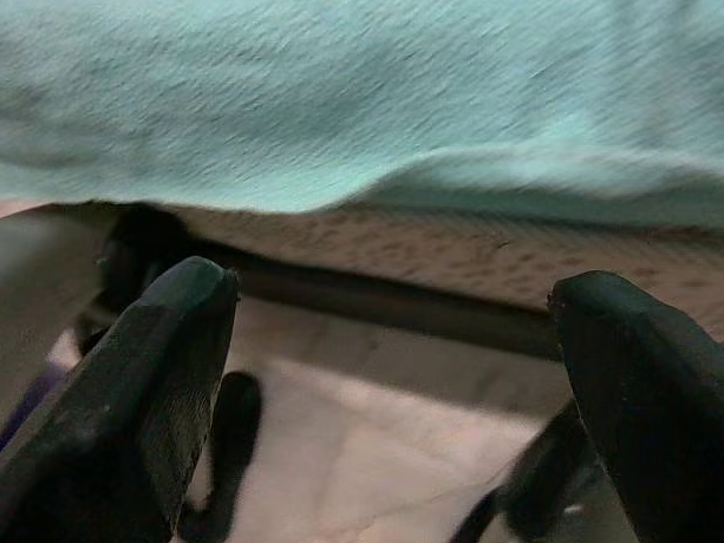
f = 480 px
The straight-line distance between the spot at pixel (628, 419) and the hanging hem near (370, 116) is 4.2 in.
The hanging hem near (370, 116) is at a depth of 5.6 in.
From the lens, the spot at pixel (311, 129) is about 6.0 in away.
